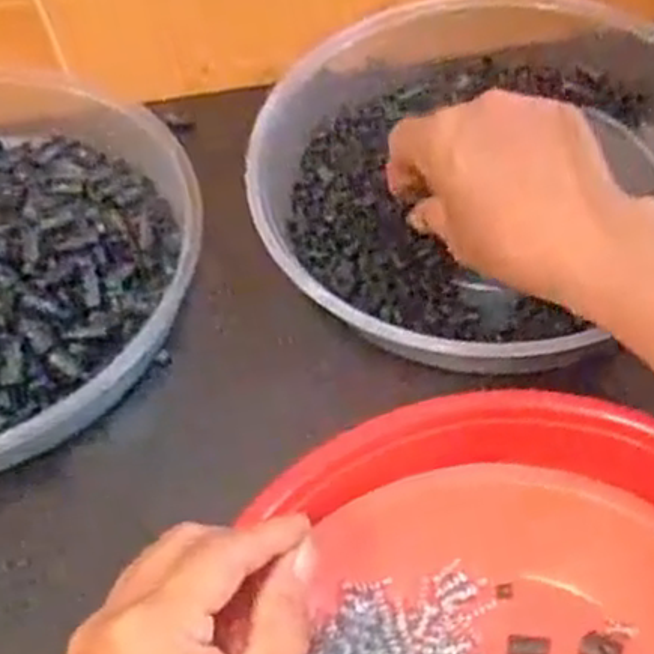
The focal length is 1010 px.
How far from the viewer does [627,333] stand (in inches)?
14.07

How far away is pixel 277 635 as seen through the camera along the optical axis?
0.30m

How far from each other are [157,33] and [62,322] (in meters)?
0.18

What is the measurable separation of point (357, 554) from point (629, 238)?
15.5 centimetres

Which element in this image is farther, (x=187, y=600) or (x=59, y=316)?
(x=59, y=316)

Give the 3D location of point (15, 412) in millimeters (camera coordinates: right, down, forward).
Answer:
(-128, 37, 438)

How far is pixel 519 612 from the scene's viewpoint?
363mm

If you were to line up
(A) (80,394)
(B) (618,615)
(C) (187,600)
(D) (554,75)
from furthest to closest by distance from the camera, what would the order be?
(D) (554,75), (A) (80,394), (B) (618,615), (C) (187,600)

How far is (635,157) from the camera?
0.52 meters

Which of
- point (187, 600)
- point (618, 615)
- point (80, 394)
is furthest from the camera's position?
point (80, 394)

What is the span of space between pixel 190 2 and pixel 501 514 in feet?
1.04

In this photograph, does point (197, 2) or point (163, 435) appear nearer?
point (163, 435)

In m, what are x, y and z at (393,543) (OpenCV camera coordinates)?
(0.025, 0.082, 0.379)

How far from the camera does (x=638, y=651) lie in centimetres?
34.5

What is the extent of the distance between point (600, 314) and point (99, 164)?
0.29m

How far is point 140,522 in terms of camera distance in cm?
44.4

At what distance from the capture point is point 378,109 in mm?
539

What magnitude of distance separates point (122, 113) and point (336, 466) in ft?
0.72

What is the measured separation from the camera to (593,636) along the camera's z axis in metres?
0.35

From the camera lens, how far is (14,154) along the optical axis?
0.55 meters

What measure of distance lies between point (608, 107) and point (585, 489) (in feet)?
0.78

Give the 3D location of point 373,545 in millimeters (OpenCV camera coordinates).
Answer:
(18, 83, 378)

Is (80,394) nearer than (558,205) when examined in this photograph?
No
